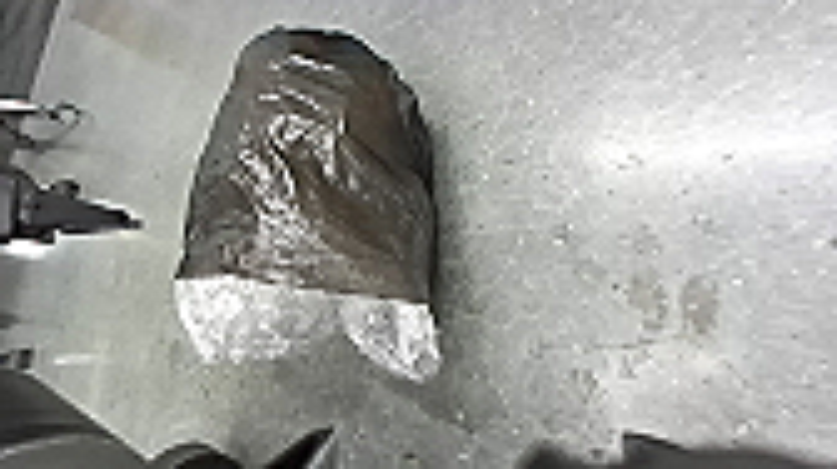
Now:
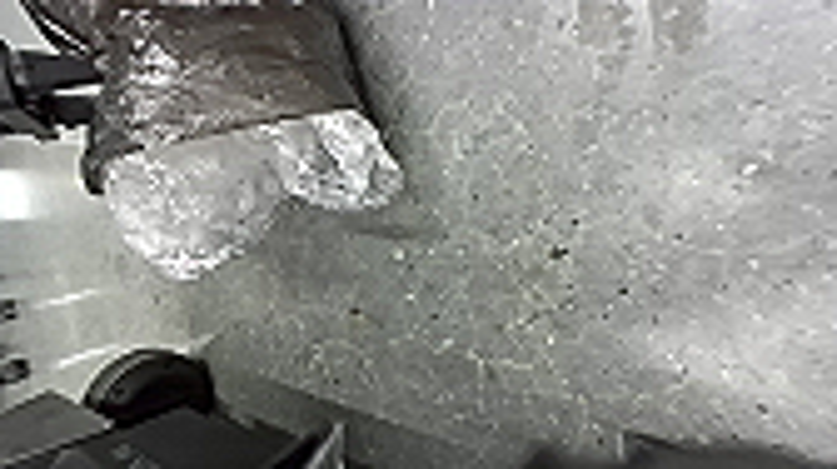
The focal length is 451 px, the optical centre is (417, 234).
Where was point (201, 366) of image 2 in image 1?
[239, 467]
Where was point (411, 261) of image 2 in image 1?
[469, 426]
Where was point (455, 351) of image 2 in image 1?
out of view
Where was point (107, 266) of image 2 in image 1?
[158, 347]
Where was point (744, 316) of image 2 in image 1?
out of view
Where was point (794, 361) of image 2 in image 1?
out of view
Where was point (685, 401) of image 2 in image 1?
out of view
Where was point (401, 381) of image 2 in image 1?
out of view
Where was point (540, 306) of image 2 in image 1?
out of view
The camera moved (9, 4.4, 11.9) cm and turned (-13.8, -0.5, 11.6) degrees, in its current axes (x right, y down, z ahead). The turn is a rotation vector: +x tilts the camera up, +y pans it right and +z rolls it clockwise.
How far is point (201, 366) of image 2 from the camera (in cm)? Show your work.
In image 1: (239, 467)
Lens distortion: small
Corrected for the turn = (239, 467) rotated by (13.8, 0.5, -11.6) degrees = (295, 369)
Shift in x = 295 − 201 = 94 px
Pixels from centre = 295 − 417 = -122 px
Depth = (focal length × move right − pixels from centre × move ahead) / shift = (451 × 9 − (-122) × 11.9) / 94 = (4059 − (-1451.8)) / 94 = 5510.8 / 94 = 58.6 cm
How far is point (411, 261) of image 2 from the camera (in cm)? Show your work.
In image 1: (469, 426)
Lens distortion: small
Corrected for the turn = (469, 426) rotated by (13.8, 0.5, -11.6) degrees = (494, 295)
Shift in x = 494 − 411 = 83 px
Pixels from centre = 494 − 417 = 77 px
Depth = (focal length × move right − pixels from centre × move ahead) / shift = (451 × 9 − 77 × 11.9) / 83 = (4059 − 916.3) / 83 = 3142.7 / 83 = 37.9 cm
